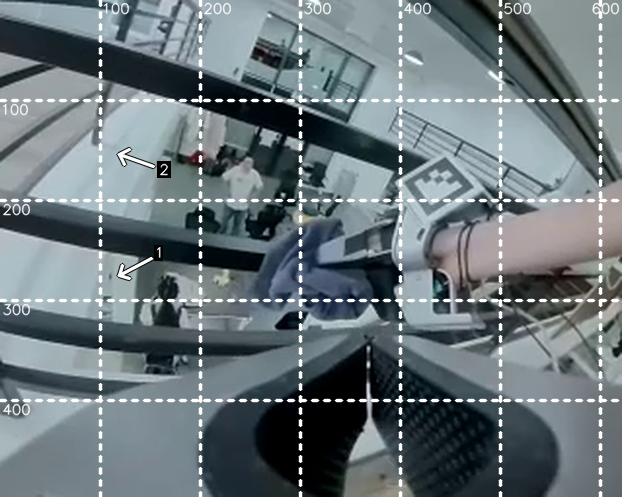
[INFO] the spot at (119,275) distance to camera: 344 centimeters
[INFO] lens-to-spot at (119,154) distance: 143 centimeters
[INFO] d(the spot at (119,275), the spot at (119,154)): 252 centimeters
